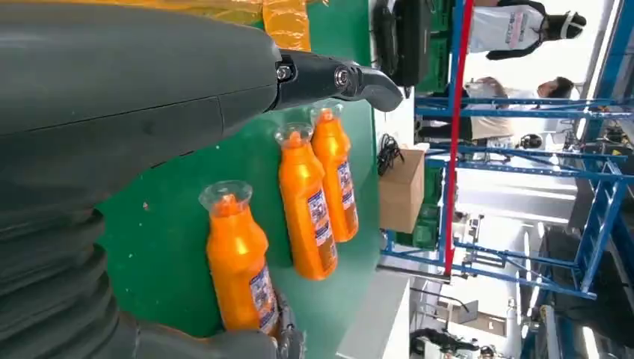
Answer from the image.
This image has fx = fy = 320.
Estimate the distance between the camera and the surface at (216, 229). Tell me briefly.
388 millimetres or so.
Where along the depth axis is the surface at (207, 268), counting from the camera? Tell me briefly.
Close to 431 millimetres.
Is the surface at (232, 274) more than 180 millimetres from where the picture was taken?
Yes.
